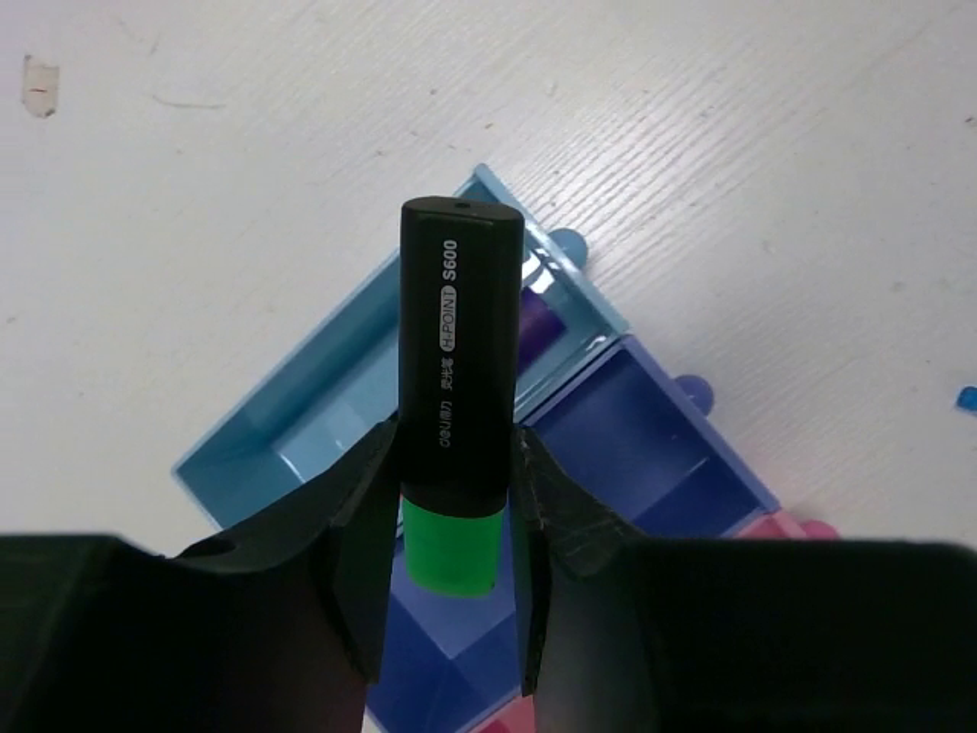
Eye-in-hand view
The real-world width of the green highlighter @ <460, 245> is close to 25 millimeters.
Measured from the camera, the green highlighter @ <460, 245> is 113 millimeters away.
